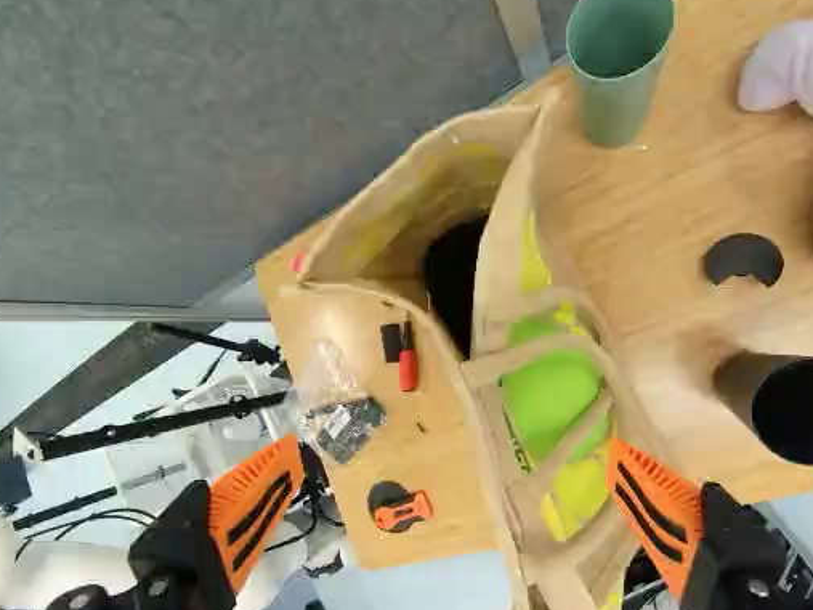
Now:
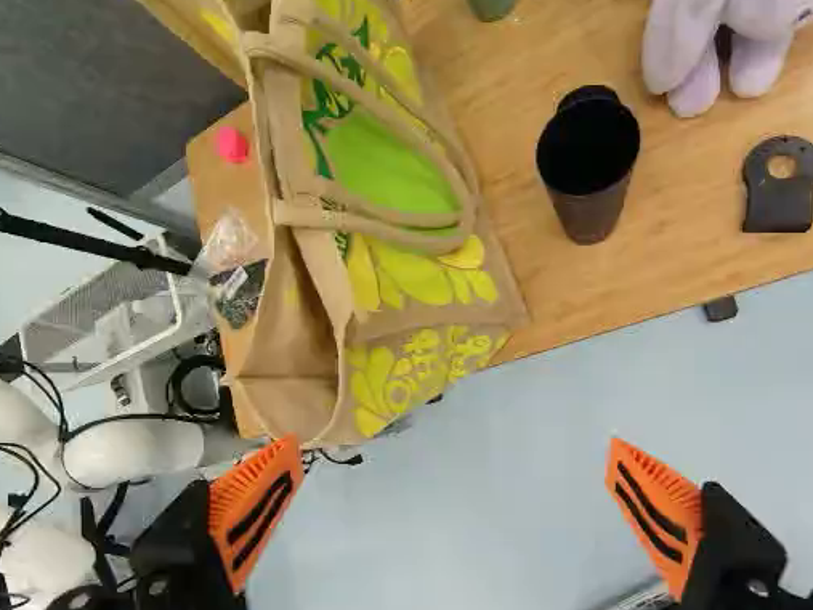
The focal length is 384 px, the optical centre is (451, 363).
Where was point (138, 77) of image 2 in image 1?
[209, 222]
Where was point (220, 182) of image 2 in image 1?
[298, 304]
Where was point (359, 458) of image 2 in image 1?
hidden
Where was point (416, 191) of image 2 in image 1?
[569, 391]
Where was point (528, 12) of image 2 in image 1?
[659, 137]
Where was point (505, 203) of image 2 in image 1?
[640, 355]
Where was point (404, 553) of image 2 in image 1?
[483, 595]
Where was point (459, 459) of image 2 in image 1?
hidden
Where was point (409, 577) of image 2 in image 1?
out of view
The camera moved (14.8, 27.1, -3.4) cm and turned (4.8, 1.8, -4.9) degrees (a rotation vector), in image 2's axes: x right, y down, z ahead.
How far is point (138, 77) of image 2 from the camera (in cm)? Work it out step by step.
Match in image 1: (209, 222)
Lens distortion: too large to triangulate
Depth ≈ 60.5 cm
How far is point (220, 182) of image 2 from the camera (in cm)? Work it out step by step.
Match in image 1: (298, 304)
Lens distortion: small
Without the rotation = (298, 304) rotated by (-4.8, -1.8, 4.9) degrees = (290, 323)
Disparity in y = 323 - 182 = 141 px
Pixels from centre = 323 - 363 = -40 px
Depth = (focal length * move down - pixels from centre * move ahead) / disparity = (384 * 27.1 - (-40) * (-3.4)) / 141 = (10406.4 - 136) / 141 = 10270.4 / 141 = 72.8 cm
